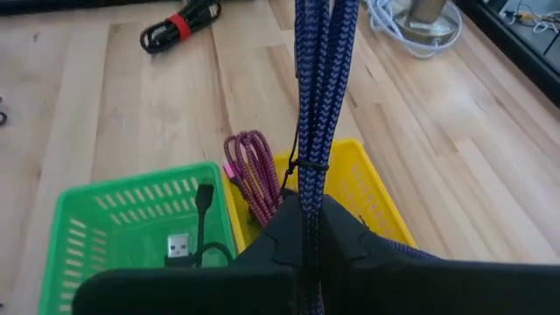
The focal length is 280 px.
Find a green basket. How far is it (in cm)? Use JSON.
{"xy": [119, 215], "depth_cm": 22.7}
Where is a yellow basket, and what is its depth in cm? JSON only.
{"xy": [354, 186], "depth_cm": 23.6}
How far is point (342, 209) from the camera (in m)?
0.089
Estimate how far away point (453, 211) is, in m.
0.263
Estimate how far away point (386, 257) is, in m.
0.061
